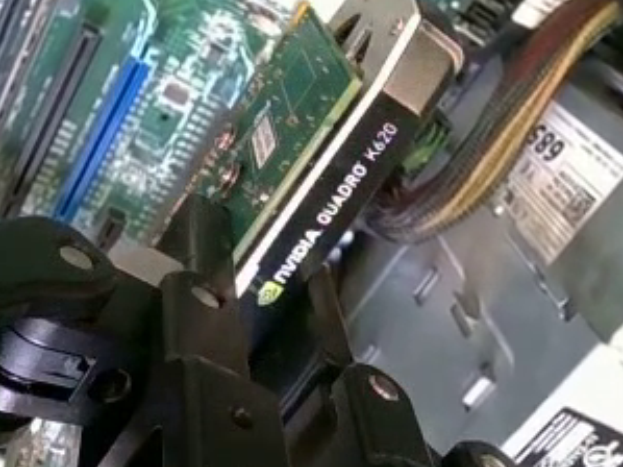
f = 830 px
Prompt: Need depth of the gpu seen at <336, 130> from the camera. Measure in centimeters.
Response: About 12.8 cm

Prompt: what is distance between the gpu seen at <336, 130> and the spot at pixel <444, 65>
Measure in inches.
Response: About 0.7 in

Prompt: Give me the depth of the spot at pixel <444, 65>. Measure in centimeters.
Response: About 12.7 cm

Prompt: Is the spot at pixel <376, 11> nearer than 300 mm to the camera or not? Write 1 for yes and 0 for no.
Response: 1

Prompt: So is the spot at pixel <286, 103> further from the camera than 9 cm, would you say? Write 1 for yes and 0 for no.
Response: 1

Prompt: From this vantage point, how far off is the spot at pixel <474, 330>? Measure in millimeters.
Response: About 272 mm

